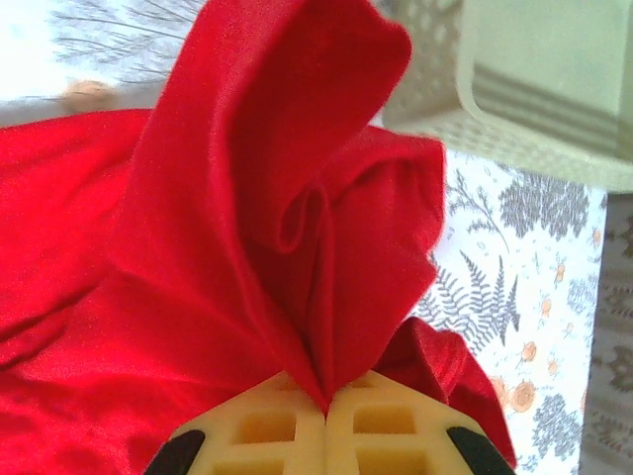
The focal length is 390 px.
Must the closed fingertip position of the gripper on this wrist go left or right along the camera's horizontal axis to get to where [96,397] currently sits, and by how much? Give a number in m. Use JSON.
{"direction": "left", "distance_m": 0.097}

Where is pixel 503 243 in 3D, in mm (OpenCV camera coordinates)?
(152, 6, 316)

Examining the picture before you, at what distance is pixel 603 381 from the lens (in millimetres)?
413

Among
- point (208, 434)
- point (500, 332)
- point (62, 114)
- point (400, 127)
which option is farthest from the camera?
point (500, 332)

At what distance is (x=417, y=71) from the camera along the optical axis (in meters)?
0.22

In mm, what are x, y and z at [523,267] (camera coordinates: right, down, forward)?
(175, 26, 328)

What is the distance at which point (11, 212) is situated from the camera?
0.16 metres

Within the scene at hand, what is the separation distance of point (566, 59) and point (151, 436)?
40.9cm

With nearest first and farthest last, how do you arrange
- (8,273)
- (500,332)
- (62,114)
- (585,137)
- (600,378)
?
(8,273), (62,114), (500,332), (585,137), (600,378)

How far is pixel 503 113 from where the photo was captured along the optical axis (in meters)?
0.31

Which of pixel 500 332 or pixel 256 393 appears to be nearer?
pixel 256 393

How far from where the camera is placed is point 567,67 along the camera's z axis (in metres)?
0.33

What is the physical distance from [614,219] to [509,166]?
7.99 inches

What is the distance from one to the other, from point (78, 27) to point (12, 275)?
0.397 feet

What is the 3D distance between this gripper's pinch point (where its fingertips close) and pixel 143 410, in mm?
112

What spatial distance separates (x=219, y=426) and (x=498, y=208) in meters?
0.30

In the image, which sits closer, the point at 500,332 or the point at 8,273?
the point at 8,273

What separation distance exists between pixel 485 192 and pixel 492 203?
0.01m

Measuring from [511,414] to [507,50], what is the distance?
0.30 m

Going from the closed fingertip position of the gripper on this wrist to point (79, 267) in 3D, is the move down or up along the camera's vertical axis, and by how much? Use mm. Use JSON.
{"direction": "up", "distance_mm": 22}

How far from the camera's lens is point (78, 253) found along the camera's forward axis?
0.17m

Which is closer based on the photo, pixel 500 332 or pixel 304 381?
pixel 304 381

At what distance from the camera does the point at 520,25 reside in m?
0.30

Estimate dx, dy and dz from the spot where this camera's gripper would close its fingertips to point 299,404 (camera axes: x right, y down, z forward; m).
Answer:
(-0.005, -0.005, -0.022)

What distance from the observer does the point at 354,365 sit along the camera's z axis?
8.4cm

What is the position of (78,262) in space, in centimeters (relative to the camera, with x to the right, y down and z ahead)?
(-10.8, 1.1, 17.2)

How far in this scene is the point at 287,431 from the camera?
7.1cm
